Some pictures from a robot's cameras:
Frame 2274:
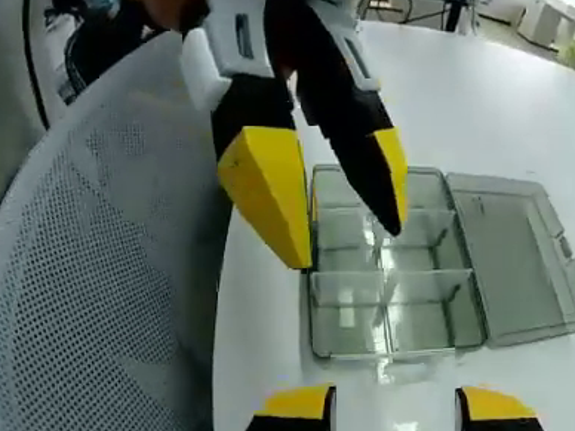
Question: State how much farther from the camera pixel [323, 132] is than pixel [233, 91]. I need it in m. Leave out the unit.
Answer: 0.062

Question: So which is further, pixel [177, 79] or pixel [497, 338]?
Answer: pixel [177, 79]

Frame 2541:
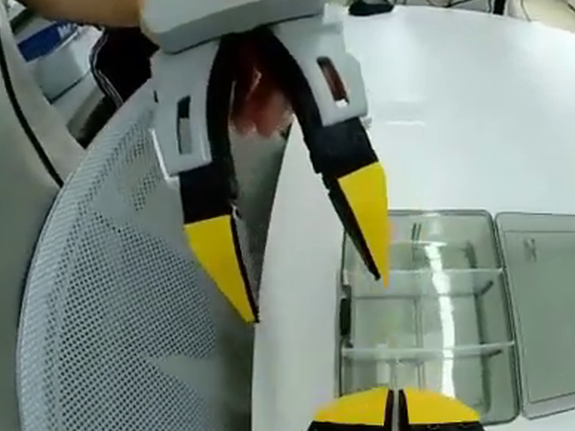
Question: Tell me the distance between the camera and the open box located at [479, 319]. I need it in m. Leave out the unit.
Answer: 0.203

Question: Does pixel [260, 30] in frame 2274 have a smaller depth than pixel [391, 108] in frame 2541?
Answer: Yes.

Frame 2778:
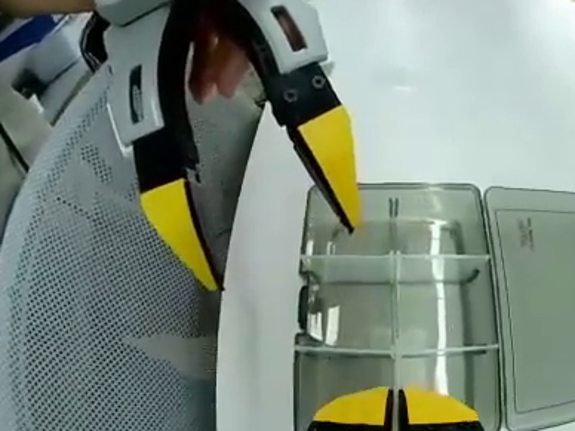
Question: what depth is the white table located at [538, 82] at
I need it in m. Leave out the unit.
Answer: 0.267

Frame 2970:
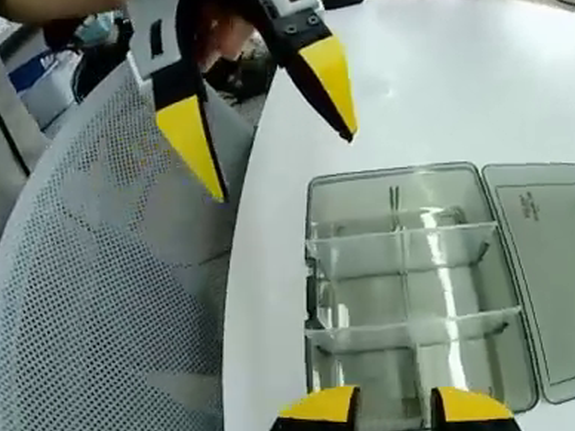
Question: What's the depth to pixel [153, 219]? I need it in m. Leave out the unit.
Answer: 0.257

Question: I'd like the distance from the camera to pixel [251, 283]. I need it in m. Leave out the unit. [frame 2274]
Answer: 0.258

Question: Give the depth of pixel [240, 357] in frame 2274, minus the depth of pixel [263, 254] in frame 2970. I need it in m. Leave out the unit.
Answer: -0.033

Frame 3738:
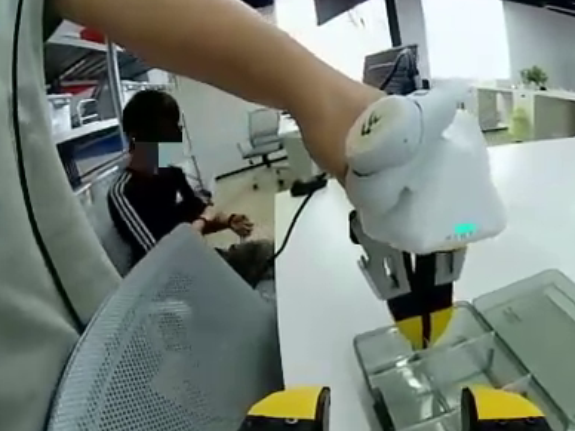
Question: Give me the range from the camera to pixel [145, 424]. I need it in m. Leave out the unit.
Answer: 0.184

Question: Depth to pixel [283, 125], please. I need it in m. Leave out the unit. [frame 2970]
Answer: 0.345

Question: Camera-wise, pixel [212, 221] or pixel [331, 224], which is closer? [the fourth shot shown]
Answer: pixel [331, 224]

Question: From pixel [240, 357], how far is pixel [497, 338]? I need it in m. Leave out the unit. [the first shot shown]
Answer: 0.189

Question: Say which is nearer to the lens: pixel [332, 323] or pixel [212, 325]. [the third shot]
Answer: pixel [332, 323]

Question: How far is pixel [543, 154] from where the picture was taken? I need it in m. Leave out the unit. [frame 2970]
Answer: 0.220

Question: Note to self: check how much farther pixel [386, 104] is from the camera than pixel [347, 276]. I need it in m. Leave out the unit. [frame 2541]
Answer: 0.167

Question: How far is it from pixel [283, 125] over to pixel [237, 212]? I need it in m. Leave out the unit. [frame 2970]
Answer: 0.110

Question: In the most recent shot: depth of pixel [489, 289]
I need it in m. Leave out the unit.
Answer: 0.307

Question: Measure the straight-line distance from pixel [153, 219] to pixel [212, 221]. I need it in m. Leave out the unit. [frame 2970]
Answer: 0.061

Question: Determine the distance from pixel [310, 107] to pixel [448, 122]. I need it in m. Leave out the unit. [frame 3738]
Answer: 0.103

